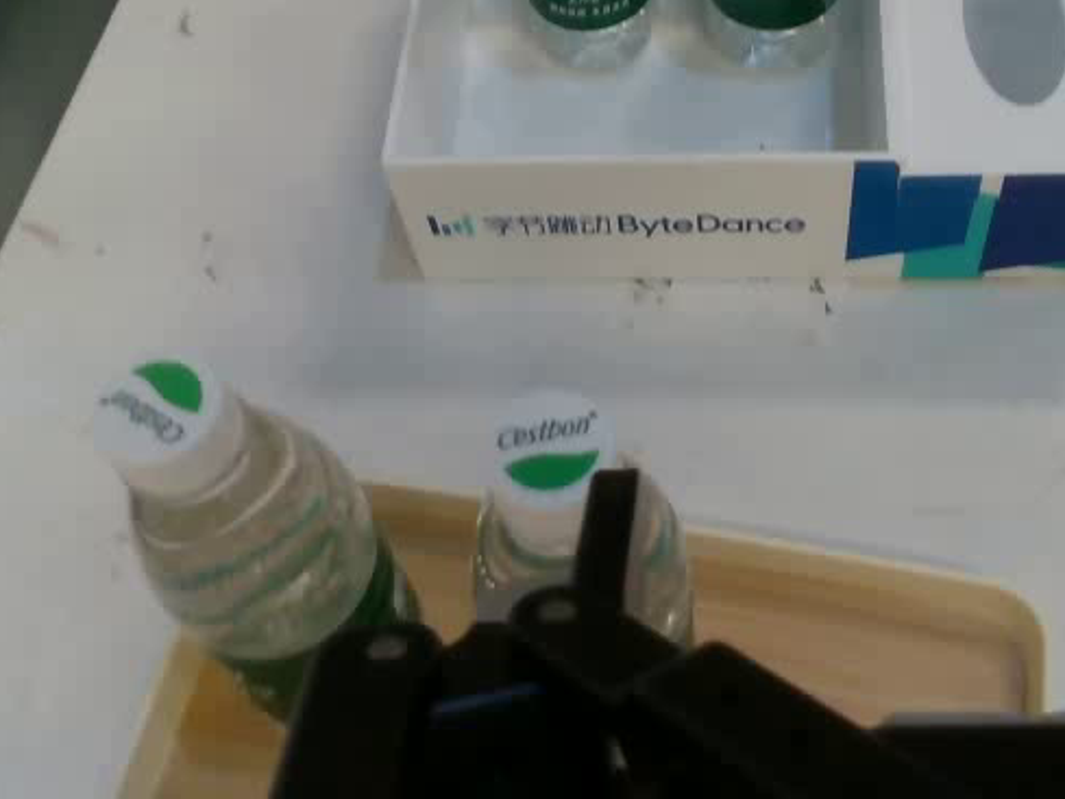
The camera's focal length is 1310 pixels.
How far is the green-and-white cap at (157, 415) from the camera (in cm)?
31.6
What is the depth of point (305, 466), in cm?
35.3
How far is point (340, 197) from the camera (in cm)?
59.5
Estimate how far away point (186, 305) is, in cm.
56.8
